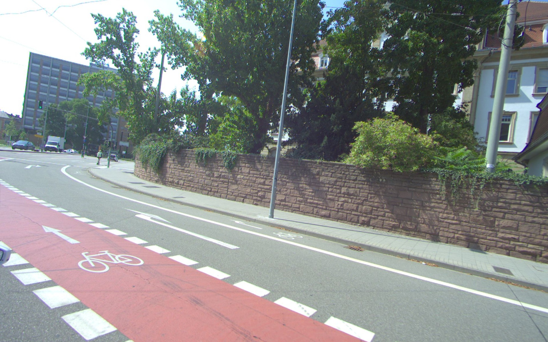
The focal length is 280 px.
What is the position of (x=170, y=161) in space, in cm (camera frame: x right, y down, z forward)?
(-670, -104, 1803)

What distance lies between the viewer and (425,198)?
9895 mm

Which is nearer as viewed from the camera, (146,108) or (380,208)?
(380,208)

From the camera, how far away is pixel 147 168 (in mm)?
20175

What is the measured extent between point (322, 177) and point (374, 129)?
3.15 metres

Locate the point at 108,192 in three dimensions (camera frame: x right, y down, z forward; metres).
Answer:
(-7.33, 0.59, 12.34)

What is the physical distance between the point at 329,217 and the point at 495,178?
18.7ft

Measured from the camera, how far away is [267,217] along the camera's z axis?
10334mm

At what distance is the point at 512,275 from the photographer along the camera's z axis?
643 centimetres

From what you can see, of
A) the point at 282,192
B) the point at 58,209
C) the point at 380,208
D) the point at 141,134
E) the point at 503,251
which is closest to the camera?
the point at 58,209

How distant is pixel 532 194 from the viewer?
836 centimetres

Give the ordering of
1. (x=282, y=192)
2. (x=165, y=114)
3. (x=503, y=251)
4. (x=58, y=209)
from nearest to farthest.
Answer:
(x=58, y=209) → (x=503, y=251) → (x=282, y=192) → (x=165, y=114)

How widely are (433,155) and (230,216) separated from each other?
26.7 ft

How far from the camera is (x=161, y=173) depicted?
18660 mm

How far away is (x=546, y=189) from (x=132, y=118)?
30243 millimetres

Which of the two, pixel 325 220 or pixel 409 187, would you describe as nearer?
pixel 409 187

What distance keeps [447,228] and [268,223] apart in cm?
607

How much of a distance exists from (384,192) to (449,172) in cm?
223

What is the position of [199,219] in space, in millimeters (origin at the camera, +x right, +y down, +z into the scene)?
(-2354, 1205, 8722)

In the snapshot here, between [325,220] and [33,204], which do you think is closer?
[33,204]

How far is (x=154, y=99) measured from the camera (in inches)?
1296

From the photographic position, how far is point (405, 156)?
1019 cm

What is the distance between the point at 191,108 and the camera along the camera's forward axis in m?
30.1
